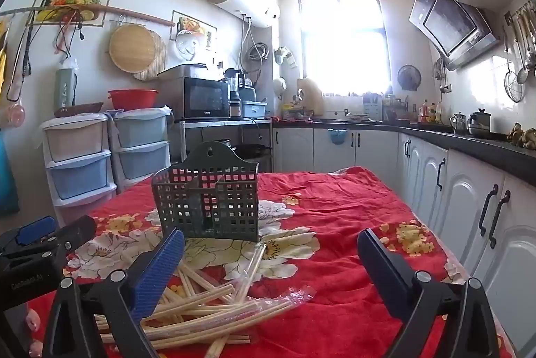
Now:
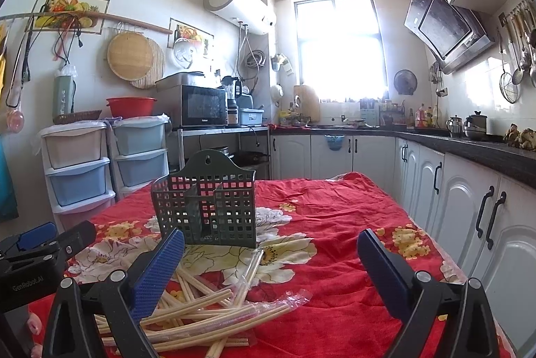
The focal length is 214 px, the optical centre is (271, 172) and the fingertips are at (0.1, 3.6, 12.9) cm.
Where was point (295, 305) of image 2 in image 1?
[298, 301]
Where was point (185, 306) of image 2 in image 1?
[186, 302]
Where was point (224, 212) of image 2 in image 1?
[226, 205]
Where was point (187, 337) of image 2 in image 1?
[188, 334]
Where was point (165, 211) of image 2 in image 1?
[166, 204]
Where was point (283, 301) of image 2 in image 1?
[286, 298]
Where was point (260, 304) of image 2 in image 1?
[262, 300]
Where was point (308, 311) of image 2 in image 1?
[311, 308]
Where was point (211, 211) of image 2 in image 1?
[213, 204]
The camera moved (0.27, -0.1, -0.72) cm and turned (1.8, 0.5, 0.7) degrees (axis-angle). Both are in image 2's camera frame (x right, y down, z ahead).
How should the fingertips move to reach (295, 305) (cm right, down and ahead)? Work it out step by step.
In image 1: (298, 301)
Lens distortion: too large to triangulate
Depth ≈ 18.9 cm
Right of the camera ≈ 2.5 cm
Down from the camera ≈ 13.7 cm
From the fingertips = (right, down, depth) - fingertips = (2.5, 13.7, 18.9) - (0.1, 3.6, 12.9) = (2.4, 10.1, 6.0) cm
Between the fingers? no
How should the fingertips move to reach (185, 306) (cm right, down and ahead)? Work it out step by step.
In image 1: (186, 302)
Lens distortion: too large to triangulate
Depth ≈ 18.4 cm
Right of the camera ≈ -9.2 cm
Down from the camera ≈ 14.5 cm
From the fingertips = (right, down, depth) - fingertips = (-9.2, 14.5, 18.4) - (0.1, 3.6, 12.9) = (-9.3, 10.9, 5.5) cm
Between the fingers? no
